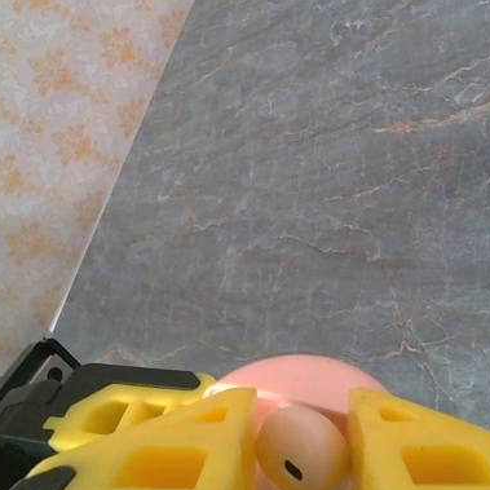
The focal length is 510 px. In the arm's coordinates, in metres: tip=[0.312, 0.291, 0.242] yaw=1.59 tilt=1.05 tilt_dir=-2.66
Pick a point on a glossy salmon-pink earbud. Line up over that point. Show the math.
Glossy salmon-pink earbud: pixel (299, 453)
Where the gripper would land: (305, 412)
Offset right in the image ≈ 0.004 m
Offset up in the image ≈ -0.007 m
Image right, in the arm's axes = (cos(yaw), sin(yaw)) = (cos(1.59), sin(1.59)) = (-0.019, 1.000)
Image up, in the arm's axes = (-sin(yaw), cos(yaw)) = (-1.000, -0.019)
Move = offset right × image right + offset up × image up = 0.004 × (-0.019, 1.000) + (-0.007) × (-1.000, -0.019) = (0.007, 0.004) m
New position = tip + move = (0.312, 0.291) + (0.007, 0.004) = (0.319, 0.295) m
Distance to move = √(0.007² + 0.004²) = 0.008 m
Lined up to begin with (within 0.02 m)? 0.008 < 0.02, so yes
